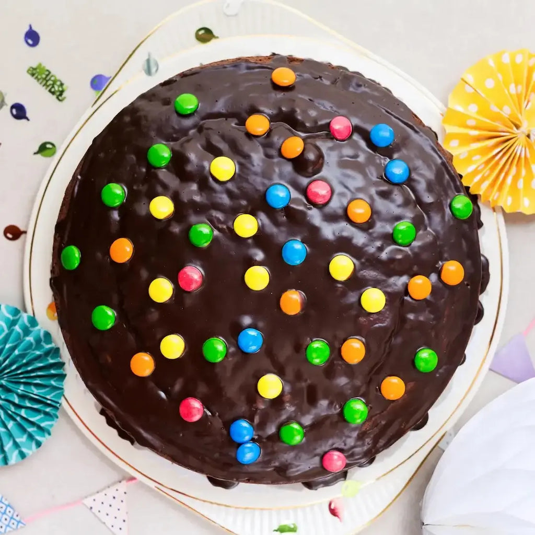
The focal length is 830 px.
breadth of the round chocolate cake at pixel (266, 271): 10 inches
the round chocolate cake at pixel (266, 271) observed depth: 19 inches
